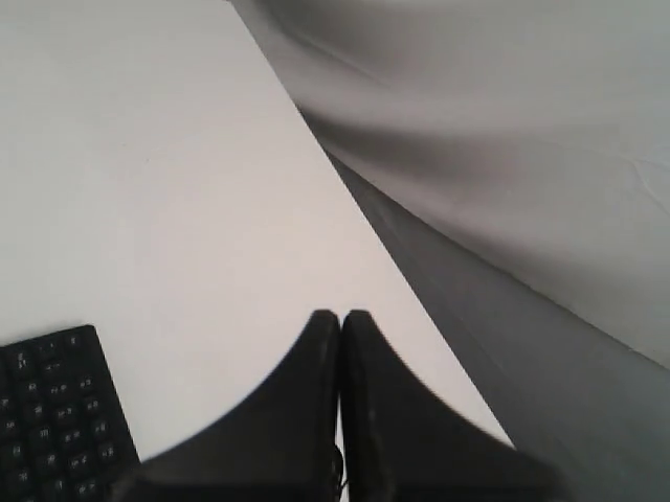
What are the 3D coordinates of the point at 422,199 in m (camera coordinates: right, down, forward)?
(0.143, -0.051, 0.837)

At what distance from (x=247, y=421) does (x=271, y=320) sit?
0.48 m

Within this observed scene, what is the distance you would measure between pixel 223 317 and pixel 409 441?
0.48m

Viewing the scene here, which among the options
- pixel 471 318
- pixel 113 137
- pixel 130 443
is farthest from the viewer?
pixel 471 318

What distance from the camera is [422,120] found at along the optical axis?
765mm

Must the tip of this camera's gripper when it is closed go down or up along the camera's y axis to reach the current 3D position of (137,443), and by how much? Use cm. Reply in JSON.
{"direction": "down", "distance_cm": 13.8}

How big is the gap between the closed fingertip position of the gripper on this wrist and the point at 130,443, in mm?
348

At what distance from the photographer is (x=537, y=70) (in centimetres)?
63.1

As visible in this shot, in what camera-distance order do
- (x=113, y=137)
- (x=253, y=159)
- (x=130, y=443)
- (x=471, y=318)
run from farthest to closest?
1. (x=471, y=318)
2. (x=253, y=159)
3. (x=113, y=137)
4. (x=130, y=443)

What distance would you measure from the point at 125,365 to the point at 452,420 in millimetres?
441

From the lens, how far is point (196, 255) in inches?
21.77

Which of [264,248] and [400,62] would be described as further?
[400,62]

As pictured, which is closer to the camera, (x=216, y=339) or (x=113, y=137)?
(x=216, y=339)

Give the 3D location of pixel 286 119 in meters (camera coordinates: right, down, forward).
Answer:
(-0.070, -0.161, 0.752)

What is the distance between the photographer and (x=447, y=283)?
87.3 centimetres

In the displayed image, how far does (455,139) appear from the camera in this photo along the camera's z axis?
0.75 meters

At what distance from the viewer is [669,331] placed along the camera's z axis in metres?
0.64

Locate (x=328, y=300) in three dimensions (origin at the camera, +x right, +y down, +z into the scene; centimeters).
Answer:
(-0.7, 8.1, 59.3)

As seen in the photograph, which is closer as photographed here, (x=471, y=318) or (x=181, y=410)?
(x=181, y=410)

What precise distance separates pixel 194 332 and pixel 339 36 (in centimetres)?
50.4

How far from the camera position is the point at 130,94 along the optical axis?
641mm

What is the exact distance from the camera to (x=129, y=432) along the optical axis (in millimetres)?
407

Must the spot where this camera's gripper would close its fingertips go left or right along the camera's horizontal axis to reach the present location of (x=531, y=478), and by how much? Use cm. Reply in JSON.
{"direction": "right", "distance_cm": 1.8}

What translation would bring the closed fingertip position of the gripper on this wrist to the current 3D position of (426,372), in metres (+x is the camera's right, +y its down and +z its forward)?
(0.105, 0.131, 0.477)

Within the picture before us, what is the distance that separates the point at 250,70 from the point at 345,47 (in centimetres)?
14.8

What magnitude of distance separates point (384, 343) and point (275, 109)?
692mm

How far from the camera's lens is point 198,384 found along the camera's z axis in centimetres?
47.1
